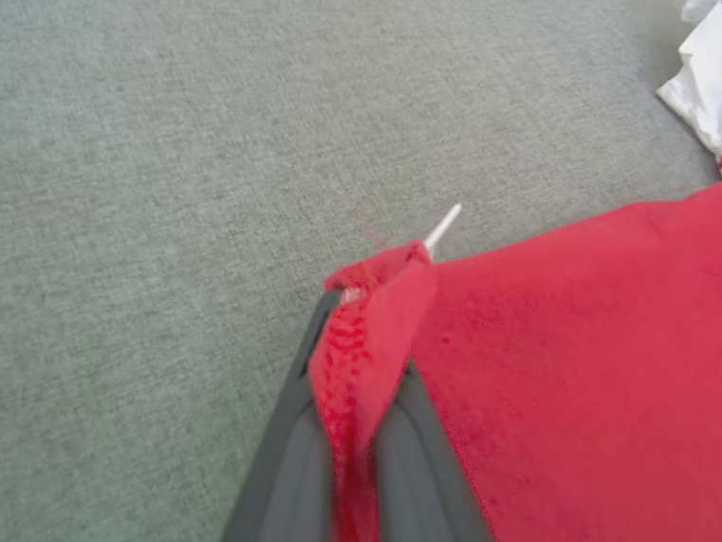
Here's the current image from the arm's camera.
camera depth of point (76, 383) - 11 centimeters.
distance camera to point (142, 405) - 11 centimeters.
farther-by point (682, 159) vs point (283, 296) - 8 centimeters.
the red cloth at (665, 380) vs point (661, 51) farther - Point (661, 51).
